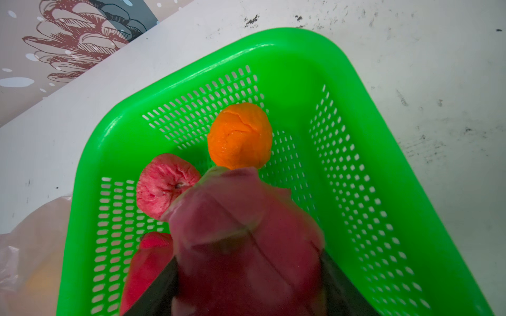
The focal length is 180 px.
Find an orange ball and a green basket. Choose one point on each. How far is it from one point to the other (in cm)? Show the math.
Orange ball: at (239, 137), depth ~ 16.5 cm
Green basket: at (338, 159), depth ~ 15.3 cm
Offset in the image plane ~ 8.7 cm
Depth offset = 16.5 - 15.3 = 1.2 cm
Distance = sqrt(offset in the image plane**2 + depth offset**2) = sqrt(8.7**2 + 1.2**2) = 8.8 cm
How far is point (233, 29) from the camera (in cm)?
31.5
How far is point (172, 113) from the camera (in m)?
0.195
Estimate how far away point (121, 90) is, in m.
0.364
